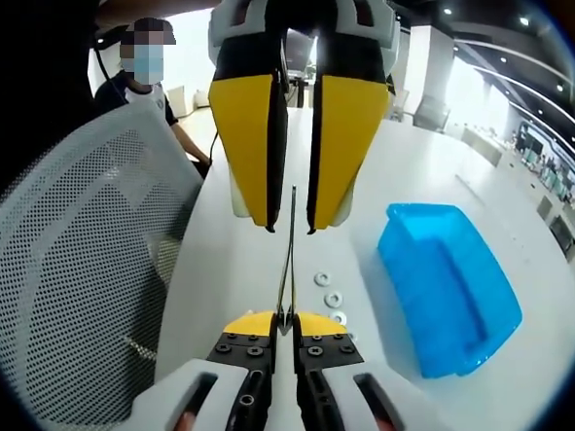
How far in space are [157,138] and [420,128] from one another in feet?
3.19

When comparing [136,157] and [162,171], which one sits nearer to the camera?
[136,157]

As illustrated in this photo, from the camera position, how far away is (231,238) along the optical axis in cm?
20.9

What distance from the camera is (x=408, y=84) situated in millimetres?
2665

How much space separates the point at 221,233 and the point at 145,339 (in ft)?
0.46

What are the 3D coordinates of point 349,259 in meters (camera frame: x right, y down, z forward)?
(0.062, 0.044, 0.196)

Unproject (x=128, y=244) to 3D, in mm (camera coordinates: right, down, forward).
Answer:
(-157, 28, 158)

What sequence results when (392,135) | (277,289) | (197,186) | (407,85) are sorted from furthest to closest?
(407,85) > (392,135) > (197,186) > (277,289)

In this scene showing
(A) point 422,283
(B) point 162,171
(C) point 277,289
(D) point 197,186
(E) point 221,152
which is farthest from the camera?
(E) point 221,152

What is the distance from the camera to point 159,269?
0.610 feet

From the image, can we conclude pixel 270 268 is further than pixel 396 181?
No

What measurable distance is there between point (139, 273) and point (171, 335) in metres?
0.07

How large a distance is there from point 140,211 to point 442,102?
9.605 feet

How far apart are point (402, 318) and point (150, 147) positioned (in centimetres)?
32.6

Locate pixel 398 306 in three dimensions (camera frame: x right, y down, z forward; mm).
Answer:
(101, 82, 154)

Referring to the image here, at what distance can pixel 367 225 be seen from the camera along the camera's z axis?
235mm

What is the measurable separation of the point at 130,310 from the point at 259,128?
0.628ft

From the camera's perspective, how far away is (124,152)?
0.16 meters

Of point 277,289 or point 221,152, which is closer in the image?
point 277,289

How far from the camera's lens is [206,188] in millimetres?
277

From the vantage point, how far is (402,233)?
0.520 feet

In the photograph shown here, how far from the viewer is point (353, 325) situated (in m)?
0.14

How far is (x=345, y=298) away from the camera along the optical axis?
163mm
